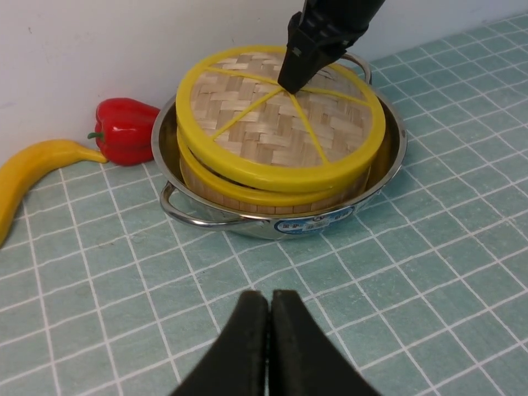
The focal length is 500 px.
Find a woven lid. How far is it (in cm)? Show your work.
Location: (289, 143)
Edge pixels: (178, 89), (376, 151)
Size in the image = sqrt((376 - 178)^2 + (151 - 89)^2) = 207 px
Actual size: about 21.5 cm
Distance = focal length * actual size / size in the image = 500 * 21.5 / 207 = 51.9 cm
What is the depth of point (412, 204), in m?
0.564
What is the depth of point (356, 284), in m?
0.486
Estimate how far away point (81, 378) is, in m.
0.421
